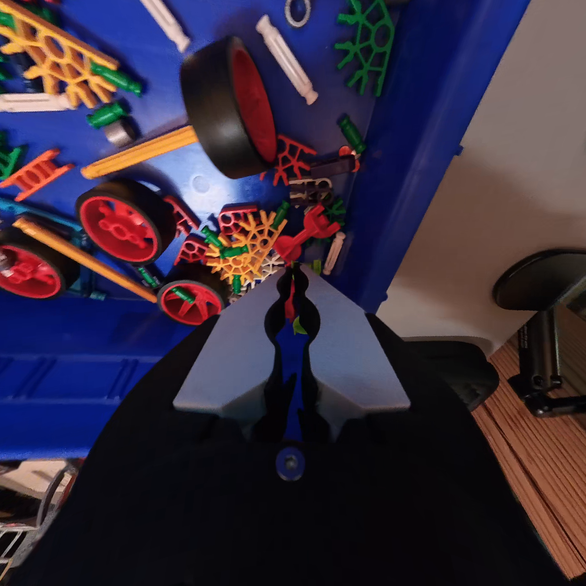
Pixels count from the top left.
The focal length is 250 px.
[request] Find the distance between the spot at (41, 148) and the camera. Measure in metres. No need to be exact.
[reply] 0.12 metres
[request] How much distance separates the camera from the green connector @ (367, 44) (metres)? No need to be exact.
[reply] 0.10 metres
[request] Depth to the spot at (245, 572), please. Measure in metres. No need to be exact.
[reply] 0.04 metres
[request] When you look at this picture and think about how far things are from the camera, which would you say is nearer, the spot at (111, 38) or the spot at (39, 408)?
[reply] the spot at (111, 38)
